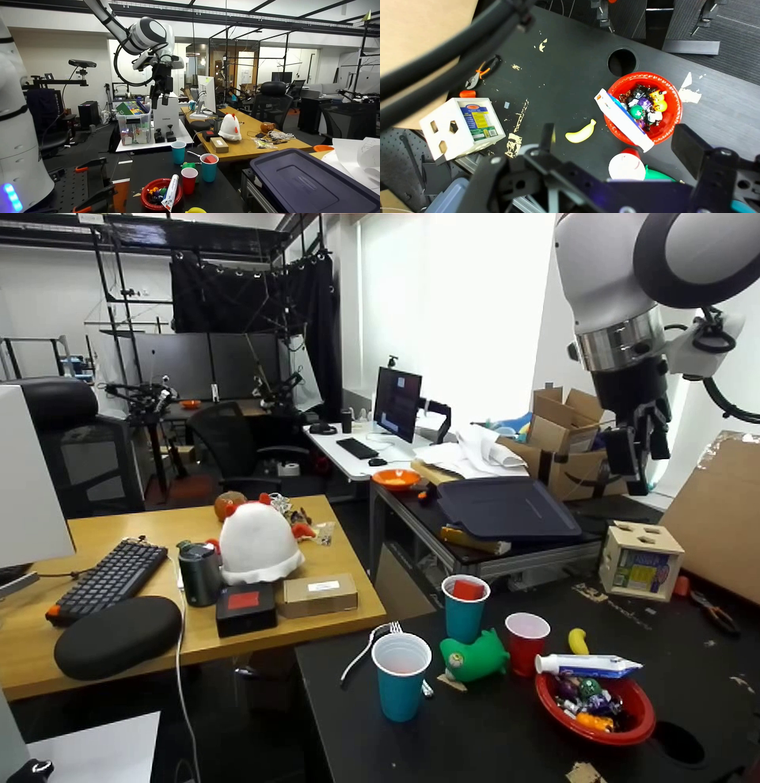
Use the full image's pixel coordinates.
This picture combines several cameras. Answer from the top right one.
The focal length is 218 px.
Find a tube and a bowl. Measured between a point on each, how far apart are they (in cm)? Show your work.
Tube: at (623, 120), depth: about 49.9 cm
Bowl: at (669, 118), depth: about 50.5 cm
Difference in the image plane: about 10.7 cm
Depth difference = 50.5 - 49.9 = 0.6 cm
Distance = sqrt(difference in the image plane^2 + depth difference^2) = sqrt(10.7^2 + 0.6^2) = 10.7 cm
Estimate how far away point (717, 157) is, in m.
0.110
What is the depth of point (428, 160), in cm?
71.6
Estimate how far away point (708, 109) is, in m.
0.514
